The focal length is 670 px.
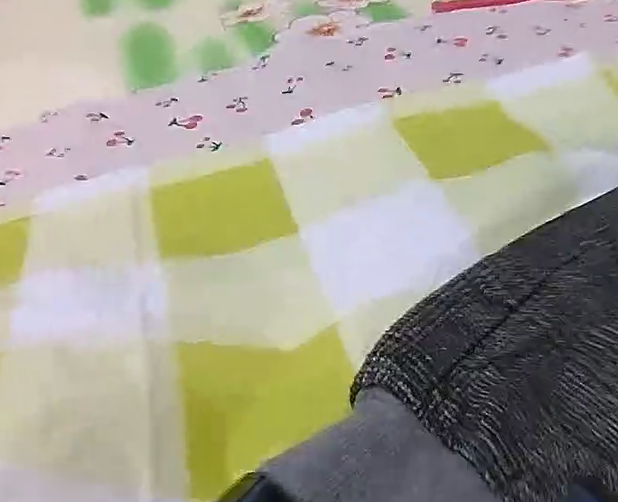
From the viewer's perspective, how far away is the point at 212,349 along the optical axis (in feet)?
0.67

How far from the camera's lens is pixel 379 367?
177mm

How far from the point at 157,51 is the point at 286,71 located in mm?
113

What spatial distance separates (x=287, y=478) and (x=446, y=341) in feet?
0.20

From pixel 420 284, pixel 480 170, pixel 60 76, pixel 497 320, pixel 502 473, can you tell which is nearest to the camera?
pixel 502 473

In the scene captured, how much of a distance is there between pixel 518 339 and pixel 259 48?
0.28 m

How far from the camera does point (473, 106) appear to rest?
1.004ft

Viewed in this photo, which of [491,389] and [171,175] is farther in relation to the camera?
[171,175]

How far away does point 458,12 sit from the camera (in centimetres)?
39.9

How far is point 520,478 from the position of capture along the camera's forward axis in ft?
0.49

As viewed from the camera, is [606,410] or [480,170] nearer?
[606,410]

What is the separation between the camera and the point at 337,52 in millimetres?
371

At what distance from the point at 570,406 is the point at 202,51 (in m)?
0.32

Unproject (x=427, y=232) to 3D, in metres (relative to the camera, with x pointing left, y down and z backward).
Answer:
(-0.042, -0.007, -0.241)

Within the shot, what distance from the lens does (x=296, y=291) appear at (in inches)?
8.90

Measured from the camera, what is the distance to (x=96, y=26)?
0.49 m

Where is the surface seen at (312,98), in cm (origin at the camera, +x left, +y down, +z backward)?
(0.0, -7.6, -33.2)

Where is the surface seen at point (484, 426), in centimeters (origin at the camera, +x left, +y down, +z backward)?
(-4.4, 4.4, -16.1)

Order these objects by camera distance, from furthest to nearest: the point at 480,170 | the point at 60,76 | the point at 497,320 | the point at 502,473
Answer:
the point at 60,76 > the point at 480,170 > the point at 497,320 > the point at 502,473

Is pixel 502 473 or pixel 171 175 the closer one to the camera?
pixel 502 473

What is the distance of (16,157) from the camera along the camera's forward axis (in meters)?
0.33

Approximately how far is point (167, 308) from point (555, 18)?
306 mm

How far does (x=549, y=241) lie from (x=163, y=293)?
0.431 ft
